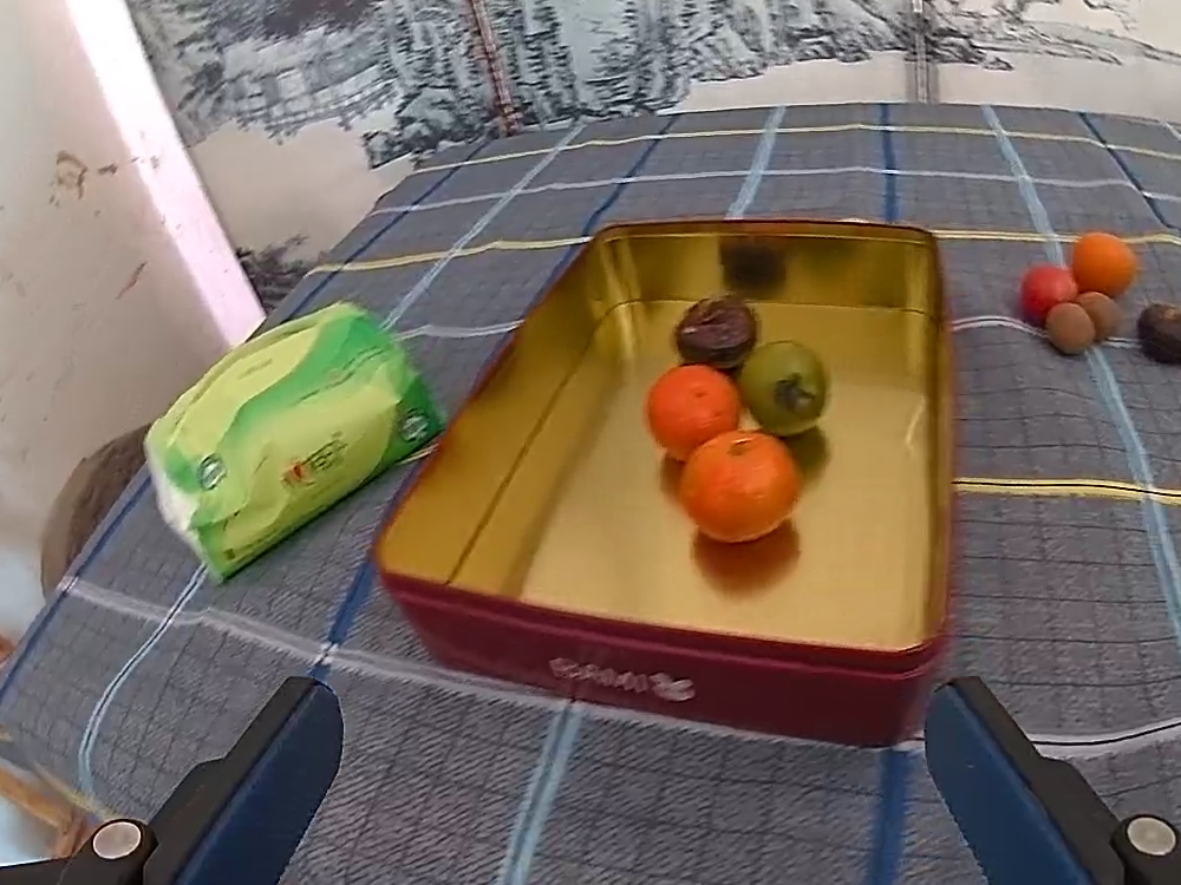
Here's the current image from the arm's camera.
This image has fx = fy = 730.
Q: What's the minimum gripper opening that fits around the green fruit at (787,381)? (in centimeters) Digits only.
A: 3.4
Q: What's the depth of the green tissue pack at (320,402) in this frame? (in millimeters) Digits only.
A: 302
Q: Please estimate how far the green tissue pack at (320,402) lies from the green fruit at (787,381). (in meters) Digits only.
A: 0.201
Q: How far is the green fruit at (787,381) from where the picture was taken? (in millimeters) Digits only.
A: 278
